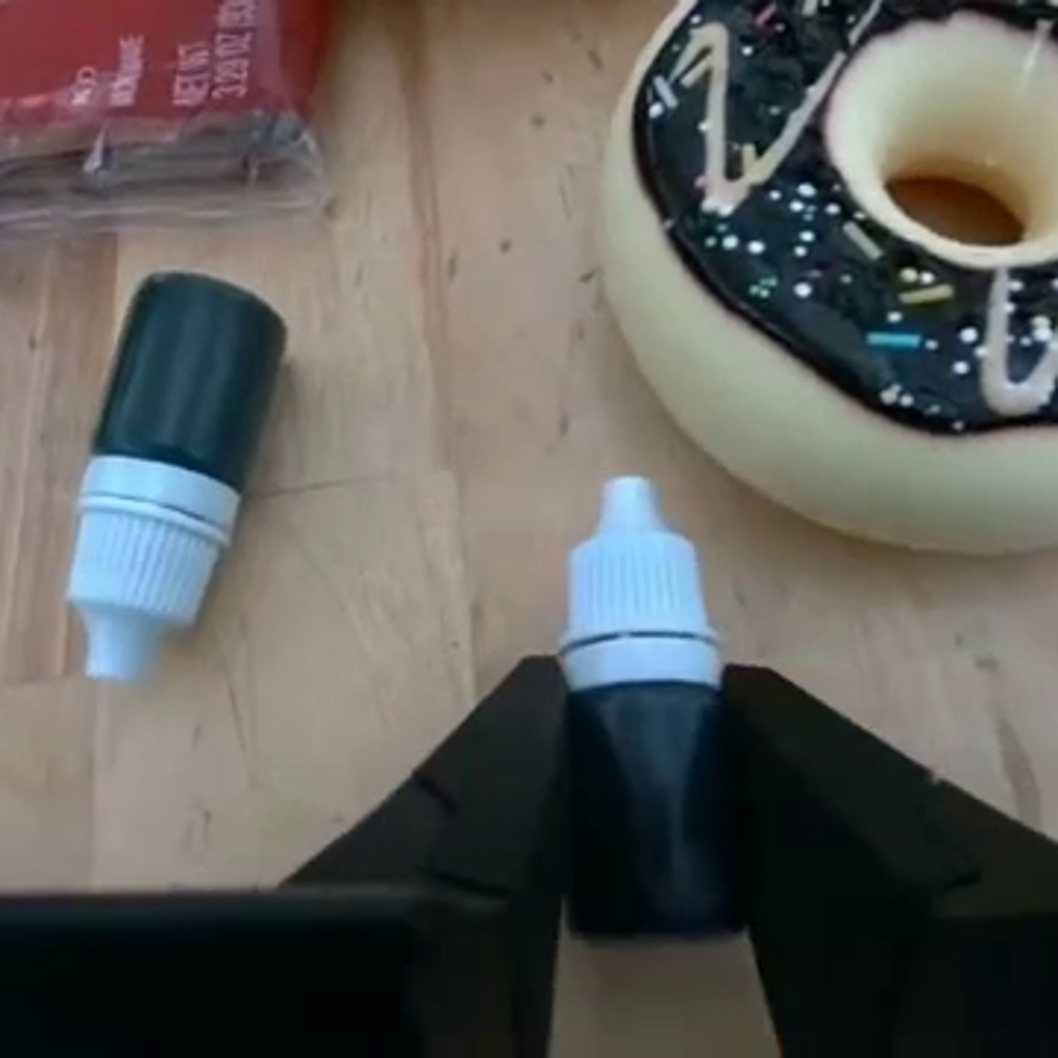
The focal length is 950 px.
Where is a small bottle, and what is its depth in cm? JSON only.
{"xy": [642, 771], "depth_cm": 9.0}
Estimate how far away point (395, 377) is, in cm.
12.1
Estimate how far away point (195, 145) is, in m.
0.130
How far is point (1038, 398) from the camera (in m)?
0.088
